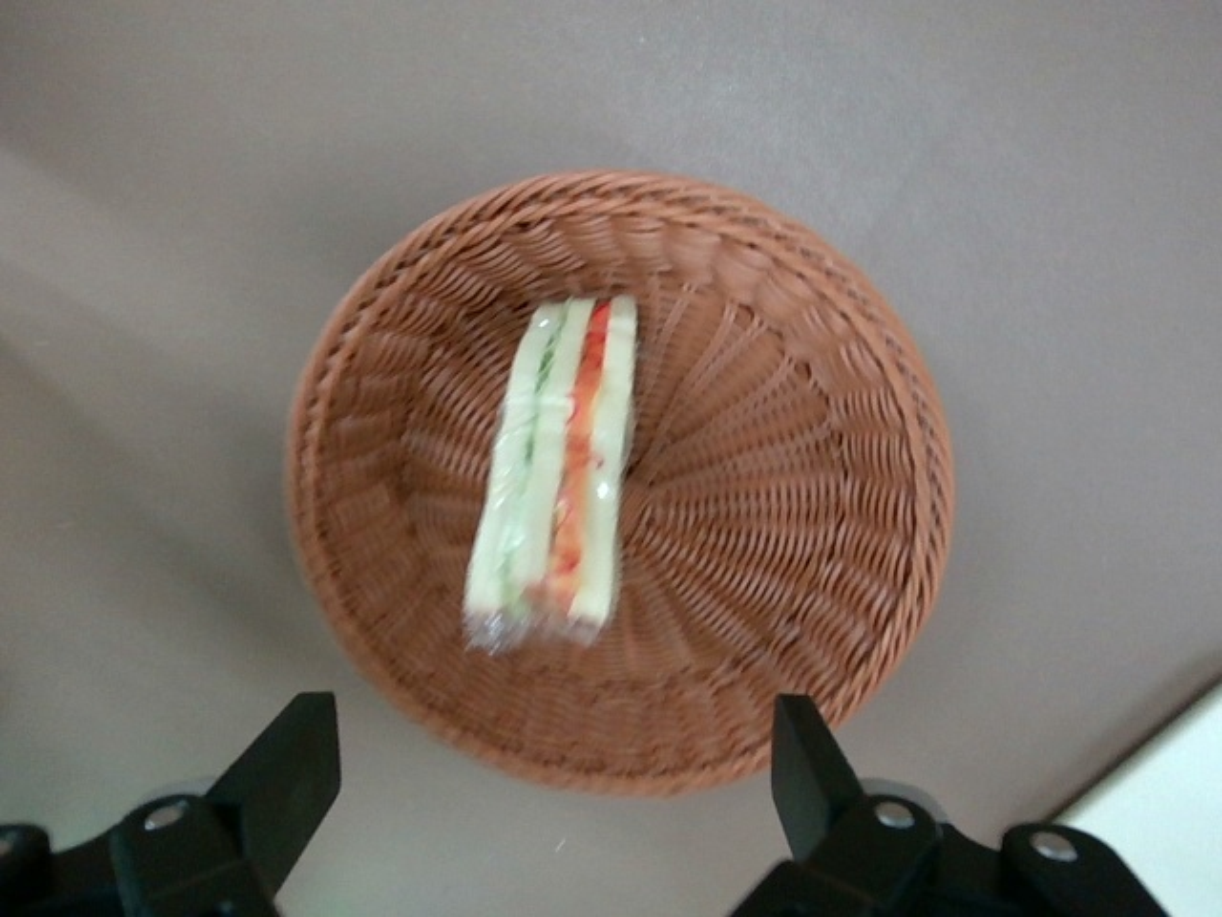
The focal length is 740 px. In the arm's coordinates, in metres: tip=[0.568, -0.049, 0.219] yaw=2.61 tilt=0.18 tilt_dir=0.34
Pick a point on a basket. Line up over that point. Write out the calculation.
Basket: pixel (802, 478)
Where the gripper would land: (616, 518)
Offset right in the image ≈ 0.079 m
Offset up in the image ≈ -0.013 m (measured in the arm's xy plane; from this camera angle, the point appears above the landing spot)
Image right, in the arm's axes = (cos(yaw), sin(yaw)) = (cos(2.61), sin(2.61)) = (-0.862, 0.507)
Image up, in the arm's axes = (-sin(yaw), cos(yaw)) = (-0.507, -0.862)
Move = offset right × image right + offset up × image up = 0.079 × (-0.862, 0.507) + (-0.013) × (-0.507, -0.862) = (-0.062, 0.051) m
New position = tip + move = (0.568, -0.049) + (-0.062, 0.051) = (0.506, 0.002) m
Distance to move = √((-0.062)² + 0.051²) = 0.080 m
Lined up to begin with (within 0.02 m)? 0.080 ≥ 0.02, so no
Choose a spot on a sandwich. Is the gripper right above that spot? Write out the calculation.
Sandwich: pixel (554, 470)
Where the gripper would land: (616, 518)
Offset right in the image ≈ -0.024 m
Offset up in the image ≈ 0.016 m
Image right, in the arm's axes = (cos(yaw), sin(yaw)) = (cos(2.61), sin(2.61)) = (-0.862, 0.507)
Image up, in the arm's axes = (-sin(yaw), cos(yaw)) = (-0.507, -0.862)
Move = offset right × image right + offset up × image up = -0.024 × (-0.862, 0.507) + 0.016 × (-0.507, -0.862) = (0.013, -0.026) m
New position = tip + move = (0.568, -0.049) + (0.013, -0.026) = (0.581, -0.075) m
Distance to move = √(0.013² + (-0.026)²) = 0.029 m
Lined up (within 0.02 m)? 0.029 ≥ 0.02, so no
